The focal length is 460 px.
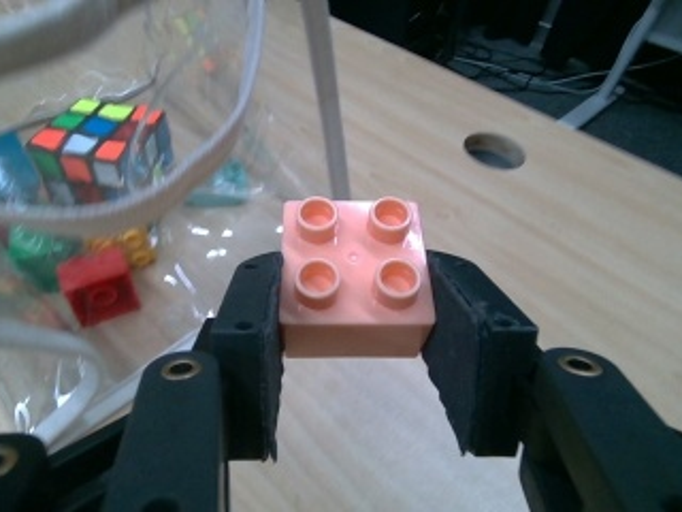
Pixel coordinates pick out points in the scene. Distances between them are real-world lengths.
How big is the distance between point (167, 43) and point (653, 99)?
1.94 meters

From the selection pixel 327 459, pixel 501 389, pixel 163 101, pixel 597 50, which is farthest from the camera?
pixel 597 50

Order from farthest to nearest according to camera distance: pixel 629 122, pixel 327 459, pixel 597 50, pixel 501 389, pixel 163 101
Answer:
pixel 597 50, pixel 629 122, pixel 163 101, pixel 327 459, pixel 501 389

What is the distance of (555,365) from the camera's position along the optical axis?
6.5 cm

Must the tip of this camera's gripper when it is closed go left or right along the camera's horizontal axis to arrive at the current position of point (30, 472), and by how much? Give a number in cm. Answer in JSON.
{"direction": "left", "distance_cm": 3.6}

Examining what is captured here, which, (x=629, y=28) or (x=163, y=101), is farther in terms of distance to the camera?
(x=629, y=28)

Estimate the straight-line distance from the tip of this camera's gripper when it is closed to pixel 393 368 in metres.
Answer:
0.14

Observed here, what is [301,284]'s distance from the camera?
84 mm

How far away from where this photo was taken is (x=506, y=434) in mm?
72

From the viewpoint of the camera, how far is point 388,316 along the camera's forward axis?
3.33 inches

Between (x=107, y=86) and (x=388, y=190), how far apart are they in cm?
25.7

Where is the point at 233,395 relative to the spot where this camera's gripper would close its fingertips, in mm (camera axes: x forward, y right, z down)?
(-45, -18, 14)

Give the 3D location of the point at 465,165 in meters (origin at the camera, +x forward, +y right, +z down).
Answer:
(0.366, 0.096, -0.070)

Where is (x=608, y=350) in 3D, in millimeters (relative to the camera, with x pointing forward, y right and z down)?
(266, 148, 53)

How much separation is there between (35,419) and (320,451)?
0.428ft

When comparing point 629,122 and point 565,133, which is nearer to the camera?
point 565,133

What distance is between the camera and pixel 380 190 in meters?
0.33

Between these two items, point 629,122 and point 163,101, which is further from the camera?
point 629,122

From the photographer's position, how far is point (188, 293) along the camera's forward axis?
0.841 feet

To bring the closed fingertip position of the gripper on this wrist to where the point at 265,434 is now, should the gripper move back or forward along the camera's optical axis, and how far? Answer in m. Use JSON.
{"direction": "back", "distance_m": 0.043}

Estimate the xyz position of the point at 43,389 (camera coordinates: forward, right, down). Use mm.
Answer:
(211, -141, 63)

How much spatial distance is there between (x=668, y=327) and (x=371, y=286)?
0.27 m

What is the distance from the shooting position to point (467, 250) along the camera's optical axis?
0.30 meters

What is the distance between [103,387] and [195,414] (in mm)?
191

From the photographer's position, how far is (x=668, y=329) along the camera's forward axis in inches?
11.05

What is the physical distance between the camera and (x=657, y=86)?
5.899ft
